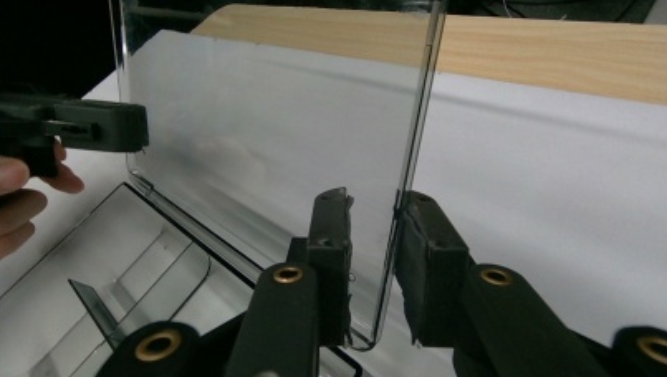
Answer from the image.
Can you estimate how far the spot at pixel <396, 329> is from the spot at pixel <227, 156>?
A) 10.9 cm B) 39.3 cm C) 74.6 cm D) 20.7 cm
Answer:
A) 10.9 cm
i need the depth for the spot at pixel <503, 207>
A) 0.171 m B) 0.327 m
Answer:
A) 0.171 m
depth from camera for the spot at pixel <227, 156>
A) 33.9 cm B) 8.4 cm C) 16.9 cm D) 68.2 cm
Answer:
C) 16.9 cm
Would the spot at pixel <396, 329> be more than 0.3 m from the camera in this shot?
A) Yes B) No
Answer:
B) No
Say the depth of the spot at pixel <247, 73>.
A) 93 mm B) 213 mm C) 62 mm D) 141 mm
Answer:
D) 141 mm
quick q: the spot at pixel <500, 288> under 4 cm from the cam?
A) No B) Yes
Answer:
A) No
